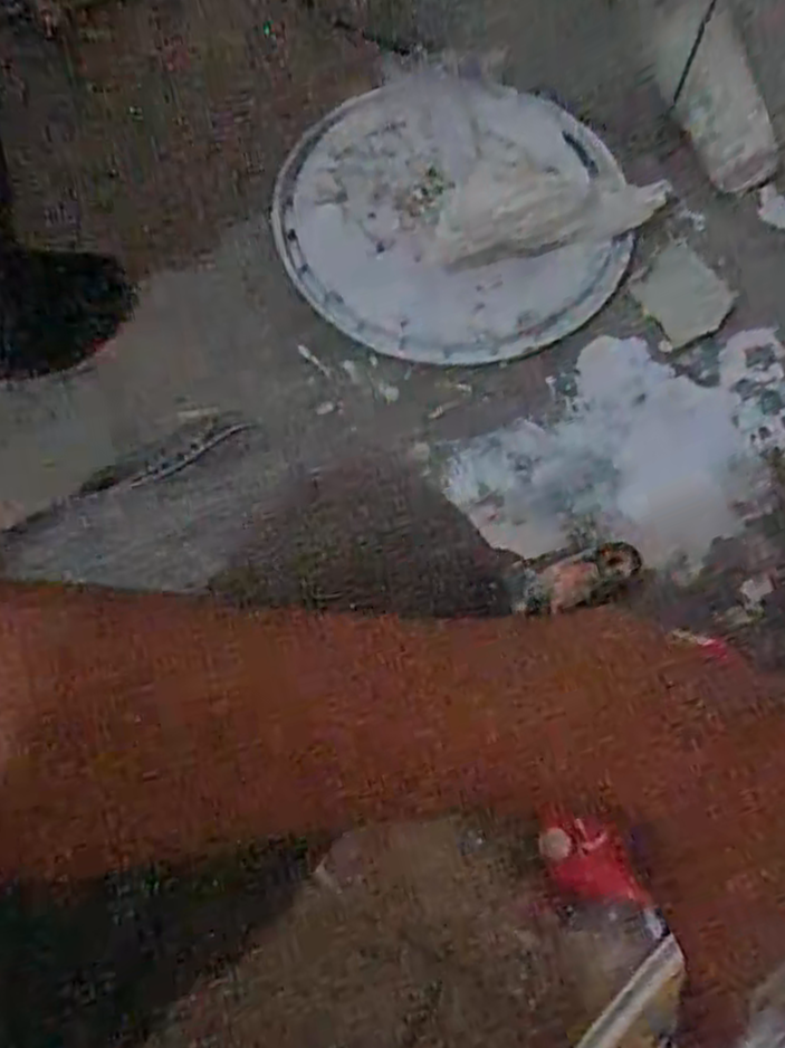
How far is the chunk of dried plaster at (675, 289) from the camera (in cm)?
73.3
